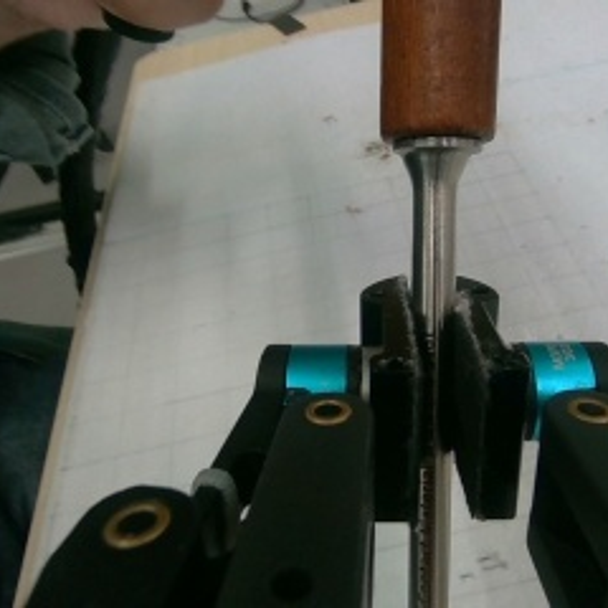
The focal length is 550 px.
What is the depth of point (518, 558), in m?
0.178
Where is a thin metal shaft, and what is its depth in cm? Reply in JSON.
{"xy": [437, 155], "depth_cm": 9.6}
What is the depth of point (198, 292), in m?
0.280
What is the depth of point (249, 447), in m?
0.073
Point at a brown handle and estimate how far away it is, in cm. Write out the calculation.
Position in the image: (439, 31)
Endpoints: (384, 69), (496, 72)
Apparent span = √((496 − 384)² + (72 − 69)²) = 112 px
Actual span ≈ 1.9 cm
Depth = focal length × actual span / apparent span = 550 × 1.9 / 112 = 9.3 cm
